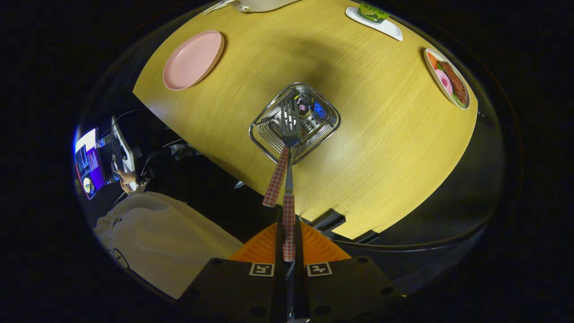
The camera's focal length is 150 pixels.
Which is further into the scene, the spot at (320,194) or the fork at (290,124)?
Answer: spot at (320,194)
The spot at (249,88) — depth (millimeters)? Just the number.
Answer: 227
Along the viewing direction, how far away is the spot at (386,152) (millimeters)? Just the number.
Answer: 247
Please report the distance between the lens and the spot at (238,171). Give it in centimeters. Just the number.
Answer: 31.3
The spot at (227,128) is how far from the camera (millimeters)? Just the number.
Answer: 270
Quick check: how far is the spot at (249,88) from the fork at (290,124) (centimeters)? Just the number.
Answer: 14.8
